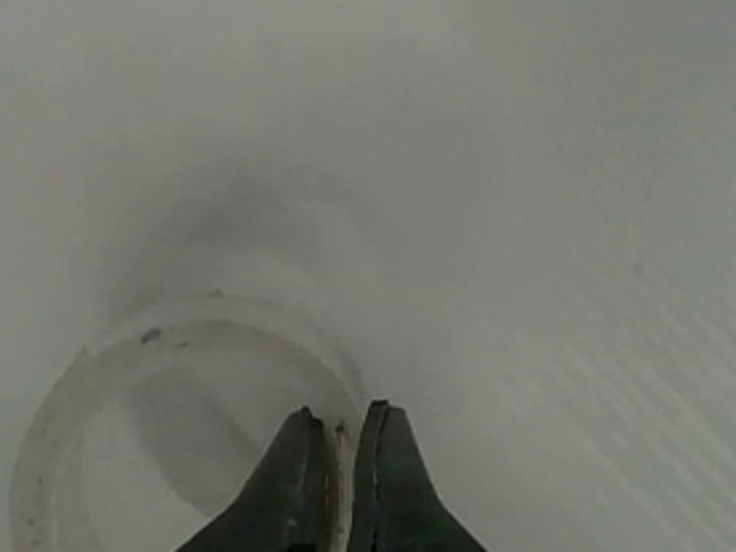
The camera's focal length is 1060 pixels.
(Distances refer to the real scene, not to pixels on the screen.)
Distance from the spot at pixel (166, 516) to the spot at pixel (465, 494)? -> 5.0 cm
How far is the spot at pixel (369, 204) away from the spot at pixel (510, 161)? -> 2.3 cm
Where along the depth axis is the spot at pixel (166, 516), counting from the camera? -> 17.4 cm
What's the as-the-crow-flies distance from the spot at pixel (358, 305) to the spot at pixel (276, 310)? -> 1.3 cm
